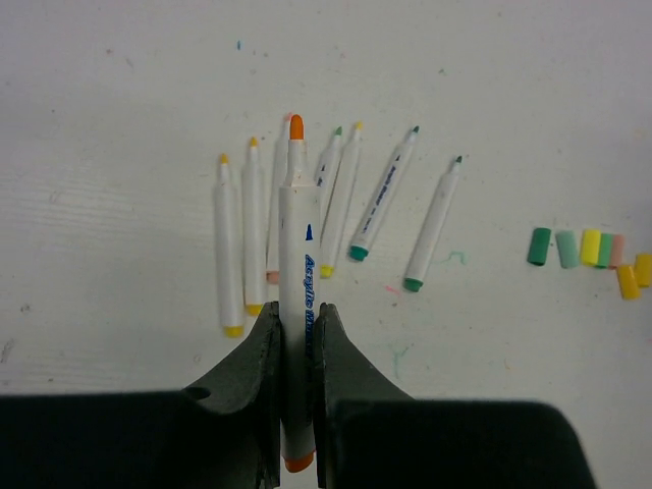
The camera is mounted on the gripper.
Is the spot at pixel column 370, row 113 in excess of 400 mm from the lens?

no

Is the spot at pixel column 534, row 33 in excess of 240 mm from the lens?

yes

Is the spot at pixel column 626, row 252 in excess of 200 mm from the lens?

yes

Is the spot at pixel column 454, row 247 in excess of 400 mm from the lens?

no

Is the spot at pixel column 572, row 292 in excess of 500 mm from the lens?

no

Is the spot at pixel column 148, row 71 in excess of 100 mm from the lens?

yes

